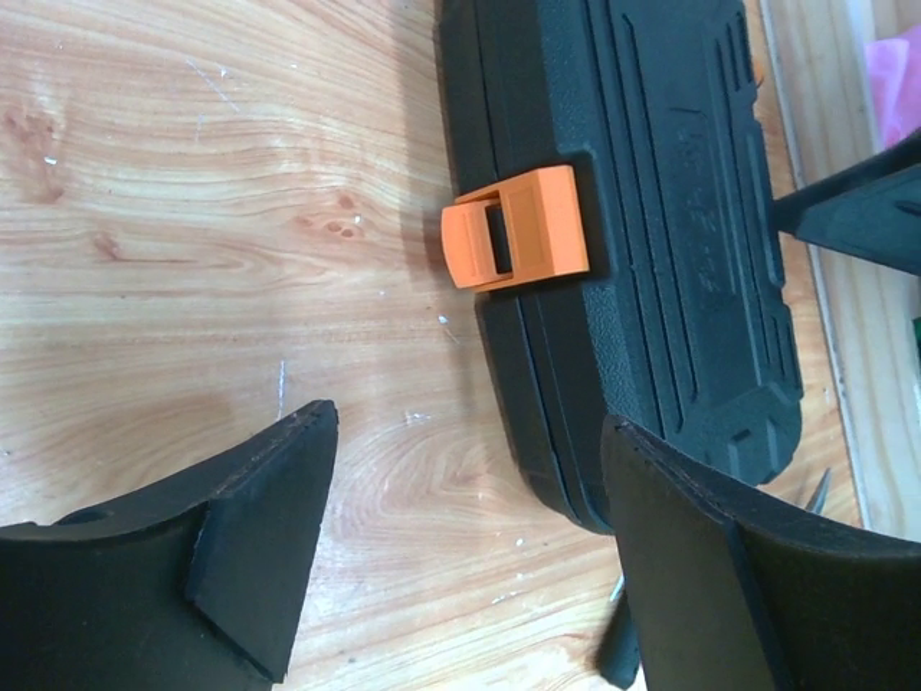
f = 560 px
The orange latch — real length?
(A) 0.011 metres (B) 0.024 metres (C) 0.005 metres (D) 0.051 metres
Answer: D
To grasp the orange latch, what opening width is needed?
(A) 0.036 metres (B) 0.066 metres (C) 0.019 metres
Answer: A
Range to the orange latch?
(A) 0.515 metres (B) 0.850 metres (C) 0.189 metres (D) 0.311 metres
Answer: C
